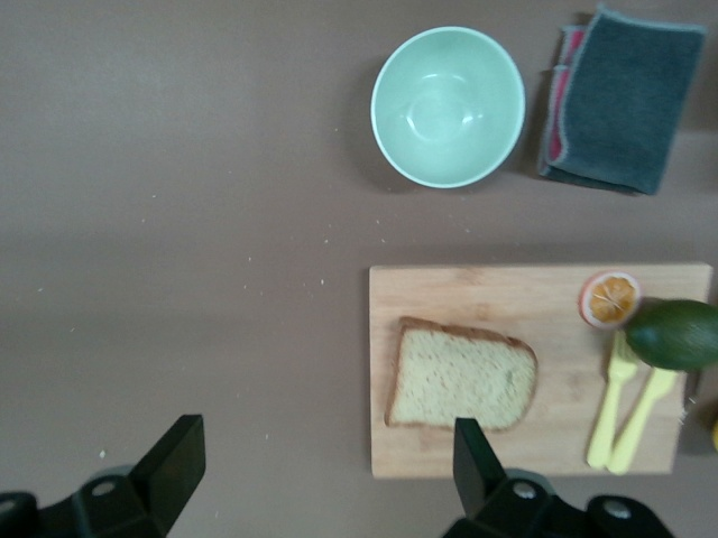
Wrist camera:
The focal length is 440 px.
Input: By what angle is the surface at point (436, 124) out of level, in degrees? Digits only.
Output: 5
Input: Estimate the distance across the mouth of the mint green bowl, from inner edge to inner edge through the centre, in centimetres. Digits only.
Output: 11.1
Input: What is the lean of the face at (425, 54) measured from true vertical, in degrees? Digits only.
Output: 35
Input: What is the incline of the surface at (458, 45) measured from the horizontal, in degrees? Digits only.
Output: 55
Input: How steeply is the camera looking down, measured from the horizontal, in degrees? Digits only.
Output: 75
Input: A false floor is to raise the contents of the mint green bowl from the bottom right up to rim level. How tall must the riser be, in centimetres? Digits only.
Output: 4.3
